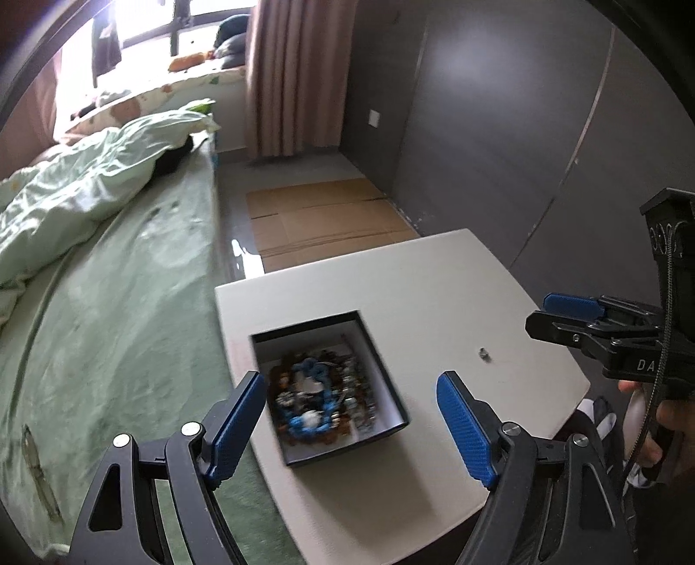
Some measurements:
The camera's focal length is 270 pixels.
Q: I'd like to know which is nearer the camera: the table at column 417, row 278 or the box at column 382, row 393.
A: box
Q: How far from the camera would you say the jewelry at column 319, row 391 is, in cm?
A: 21.8
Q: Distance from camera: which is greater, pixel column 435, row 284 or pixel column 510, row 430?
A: pixel column 435, row 284
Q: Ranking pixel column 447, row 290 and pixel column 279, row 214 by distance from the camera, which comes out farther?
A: pixel column 279, row 214
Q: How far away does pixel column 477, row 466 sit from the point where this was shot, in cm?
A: 6.6
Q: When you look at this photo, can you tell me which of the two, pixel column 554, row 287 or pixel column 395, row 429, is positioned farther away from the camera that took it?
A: pixel column 554, row 287
